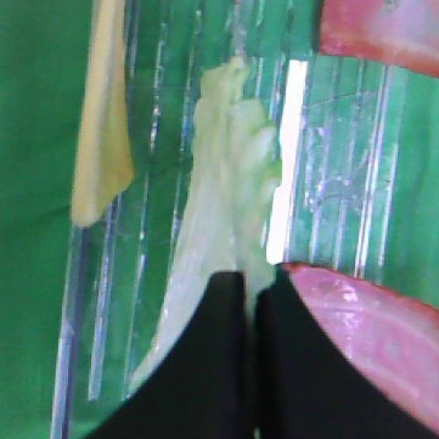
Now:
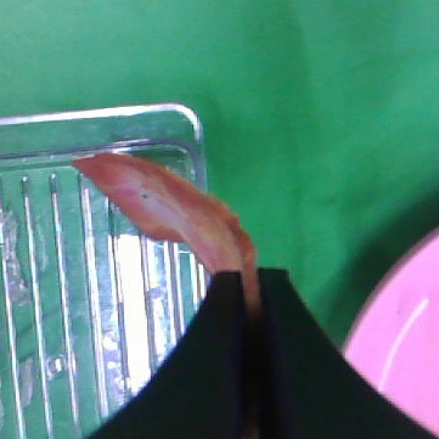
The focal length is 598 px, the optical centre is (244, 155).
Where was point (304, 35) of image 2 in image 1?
out of view
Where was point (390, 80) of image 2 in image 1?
out of view
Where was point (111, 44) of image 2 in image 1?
out of view
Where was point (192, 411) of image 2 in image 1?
on the gripper
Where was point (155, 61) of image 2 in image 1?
out of view
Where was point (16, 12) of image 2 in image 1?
out of view
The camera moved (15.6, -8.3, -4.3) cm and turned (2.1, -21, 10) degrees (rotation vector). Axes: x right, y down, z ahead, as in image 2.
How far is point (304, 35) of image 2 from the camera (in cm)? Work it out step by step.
Same point in image 1: out of view, so can't triangulate
Depth by eye ≈ 23.8 cm
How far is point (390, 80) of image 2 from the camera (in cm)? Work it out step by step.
Same point in image 1: out of view, so can't triangulate
Depth by eye ≈ 24.0 cm
